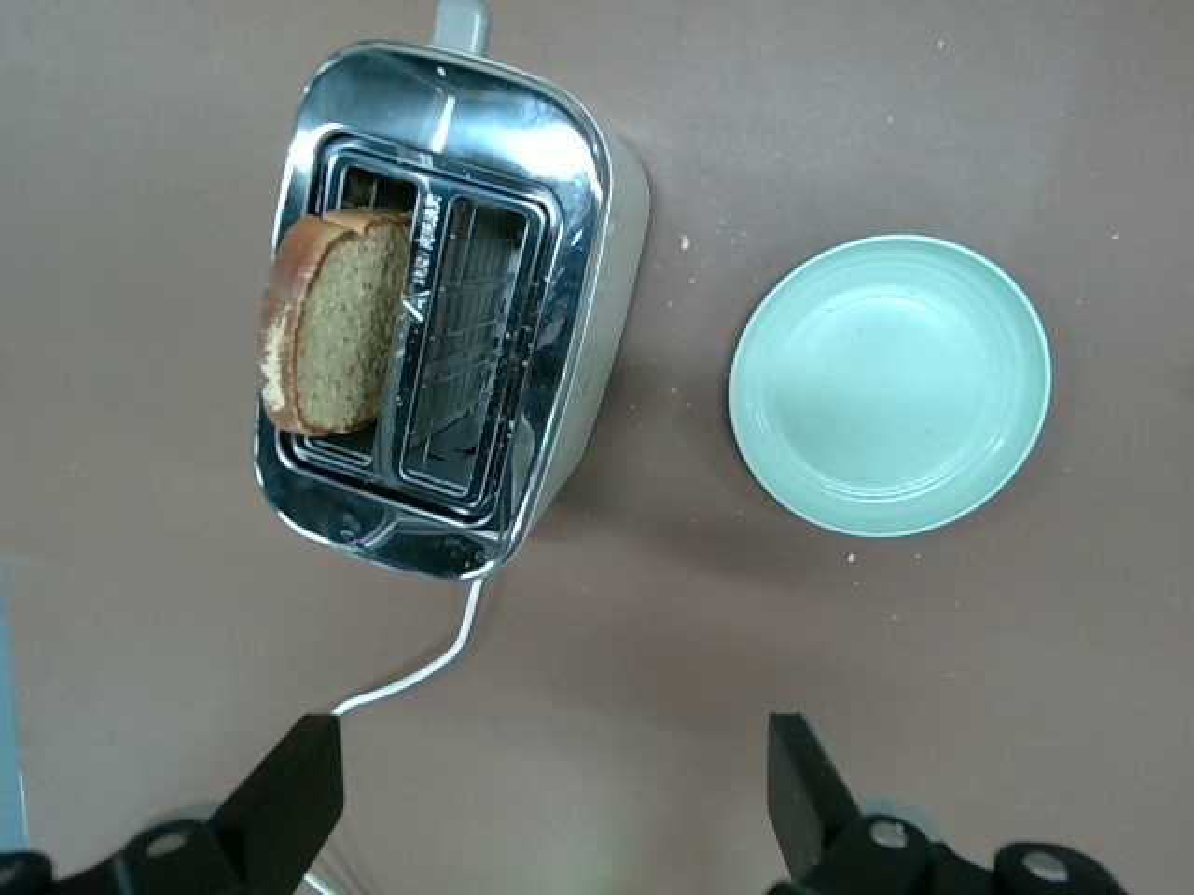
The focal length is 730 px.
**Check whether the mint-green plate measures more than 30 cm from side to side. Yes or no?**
no

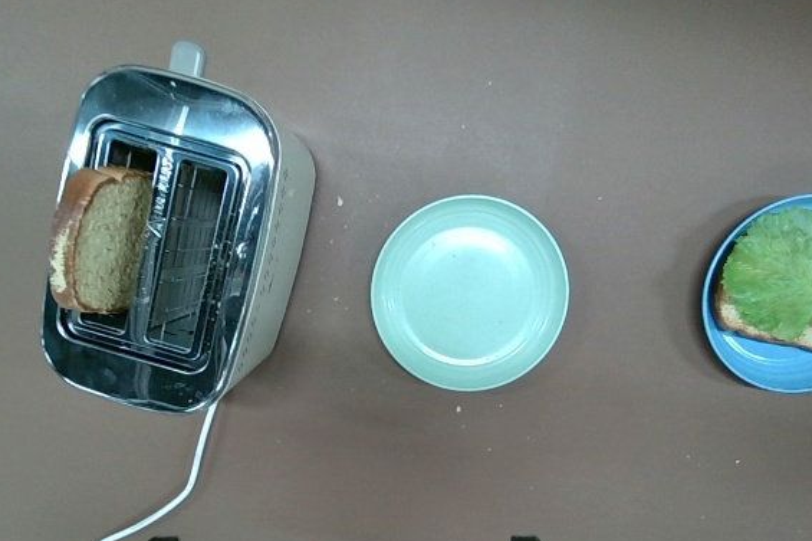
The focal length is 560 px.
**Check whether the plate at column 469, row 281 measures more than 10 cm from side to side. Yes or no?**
yes

